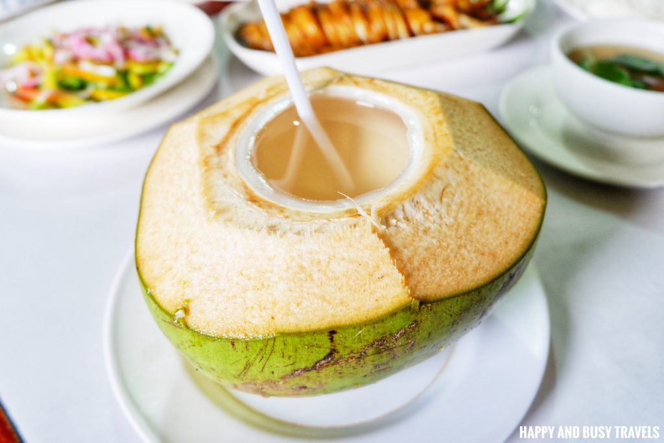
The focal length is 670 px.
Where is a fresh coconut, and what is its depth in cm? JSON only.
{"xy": [338, 251], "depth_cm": 28.4}
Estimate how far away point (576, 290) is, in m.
0.382
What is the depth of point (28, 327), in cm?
38.2
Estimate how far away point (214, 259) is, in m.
0.290
